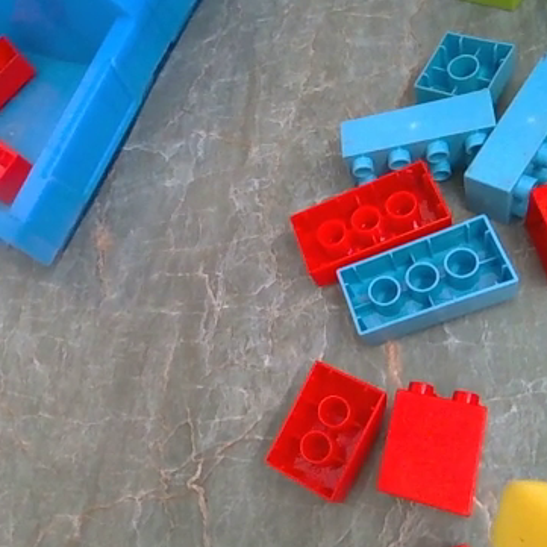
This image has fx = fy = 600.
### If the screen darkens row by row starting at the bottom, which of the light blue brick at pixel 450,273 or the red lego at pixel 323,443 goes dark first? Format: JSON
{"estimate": "the red lego"}

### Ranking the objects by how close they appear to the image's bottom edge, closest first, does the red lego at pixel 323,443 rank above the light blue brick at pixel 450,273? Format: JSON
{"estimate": "yes"}

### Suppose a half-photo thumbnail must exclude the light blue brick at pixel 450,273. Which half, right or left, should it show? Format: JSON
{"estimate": "left"}

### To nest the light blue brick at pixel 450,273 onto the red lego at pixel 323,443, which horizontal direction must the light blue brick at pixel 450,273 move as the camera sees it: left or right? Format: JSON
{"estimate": "left"}

